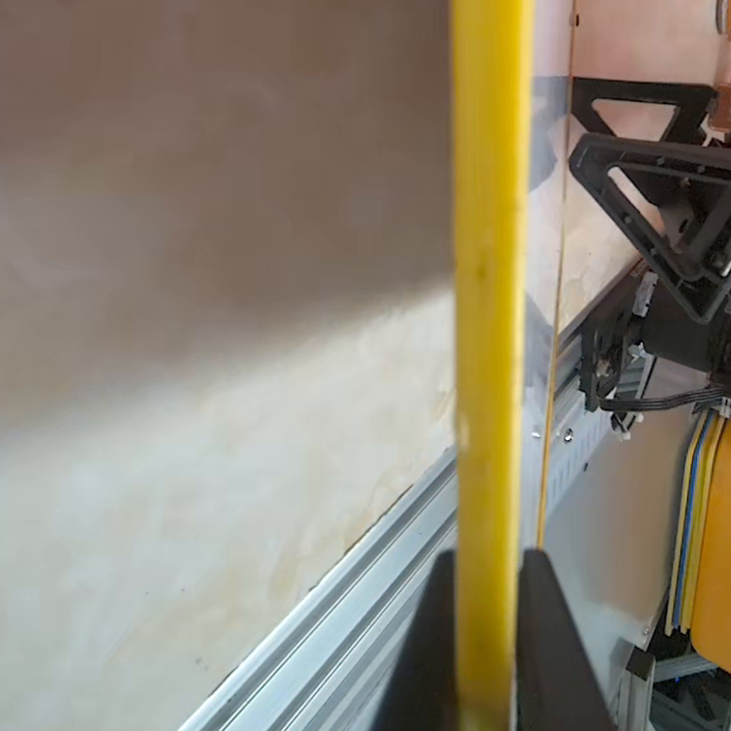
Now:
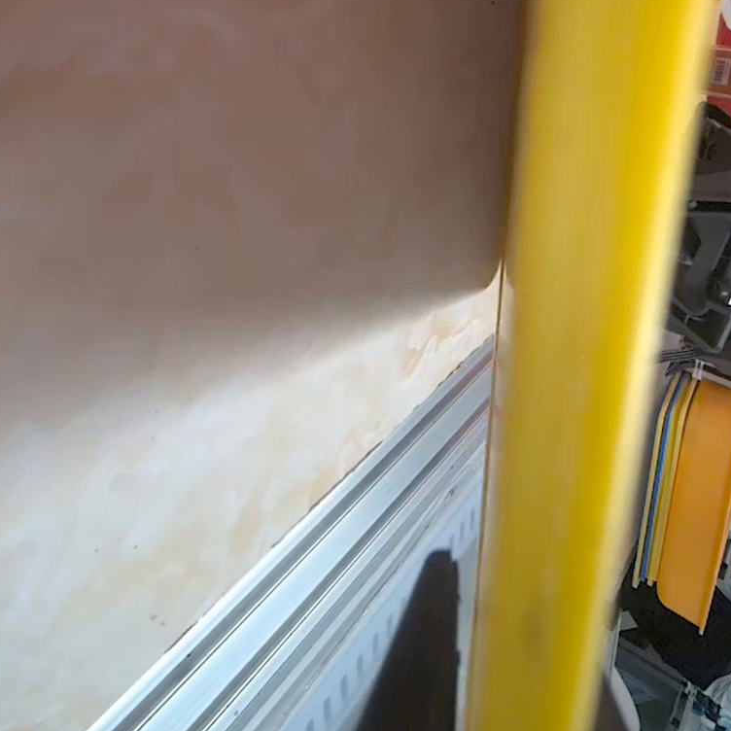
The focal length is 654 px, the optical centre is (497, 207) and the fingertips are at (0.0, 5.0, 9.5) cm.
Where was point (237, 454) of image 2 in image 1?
[277, 498]
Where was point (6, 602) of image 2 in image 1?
[65, 644]
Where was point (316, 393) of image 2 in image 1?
[351, 436]
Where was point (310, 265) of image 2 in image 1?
[345, 308]
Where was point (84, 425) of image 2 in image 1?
[139, 471]
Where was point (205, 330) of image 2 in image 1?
[249, 376]
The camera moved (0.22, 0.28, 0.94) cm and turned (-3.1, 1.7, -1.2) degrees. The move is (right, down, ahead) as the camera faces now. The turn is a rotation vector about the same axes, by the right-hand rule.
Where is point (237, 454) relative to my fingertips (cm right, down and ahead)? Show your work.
Same point in image 1: (277, 498)
Lens distortion: small
Without the rotation = (277, 498) rotated by (3.1, -1.7, 1.2) degrees = (255, 455)
Shift in x = 255 − 237 = 18 px
Pixels from centre = 255 − 497 = -242 px
Depth = (focal length × move right − pixels from centre × move ahead) ÷ shift = (654 × 0.22 − (-242) × 0.94) ÷ 18 = (143.88 − (-227.48)) ÷ 18 = 371.36 ÷ 18 = 20.6 cm
Right of the camera ≈ -8.2 cm
Down from the camera ≈ 7.3 cm
Offset = (right, down, depth) − fingertips = (-8.2, 7.3, 20.6) − (0.0, 5.0, 9.5) = (-8.2, 2.3, 11.1) cm
Between the fingers? no
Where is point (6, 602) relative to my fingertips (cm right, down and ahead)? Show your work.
Same point in image 1: (65, 644)
Lens distortion: small
Without the rotation = (65, 644) rotated by (3.1, -1.7, 1.2) degrees = (43, 594)
Shift in x = 43 − 6 = 37 px
Pixels from centre = 43 − 497 = -454 px
Depth = (focal length × move right − pixels from centre × move ahead) ÷ shift = (654 × 0.22 − (-454) × 0.94) ÷ 37 = (143.88 − (-426.76)) ÷ 37 = 570.64 ÷ 37 = 15.4 cm
Right of the camera ≈ -11.6 cm
Down from the camera ≈ 8.7 cm
Offset = (right, down, depth) − fingertips = (-11.6, 8.7, 15.4) − (0.0, 5.0, 9.5) = (-11.6, 3.7, 5.9) cm
Between the fingers? no
